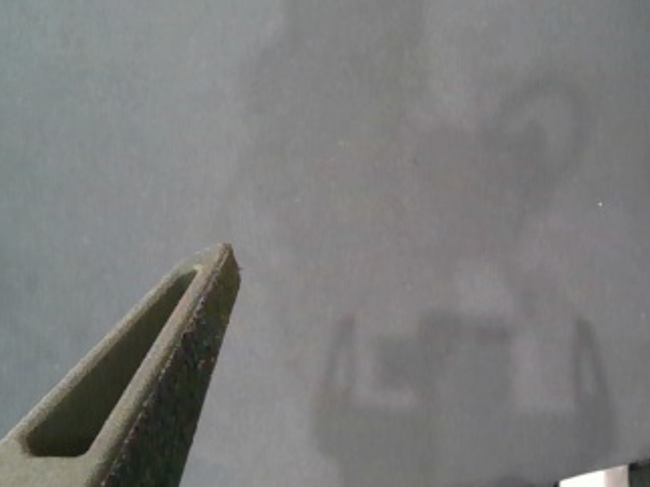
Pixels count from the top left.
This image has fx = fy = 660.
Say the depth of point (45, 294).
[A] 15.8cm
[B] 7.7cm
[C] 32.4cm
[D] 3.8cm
C
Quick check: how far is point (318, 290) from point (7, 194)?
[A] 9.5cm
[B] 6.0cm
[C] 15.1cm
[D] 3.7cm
C
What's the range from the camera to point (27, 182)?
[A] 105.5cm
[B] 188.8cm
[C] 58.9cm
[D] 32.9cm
D
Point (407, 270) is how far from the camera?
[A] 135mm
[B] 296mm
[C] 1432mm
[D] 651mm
B
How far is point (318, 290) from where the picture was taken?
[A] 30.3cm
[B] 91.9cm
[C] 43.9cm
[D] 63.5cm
A
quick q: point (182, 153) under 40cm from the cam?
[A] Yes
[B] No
A
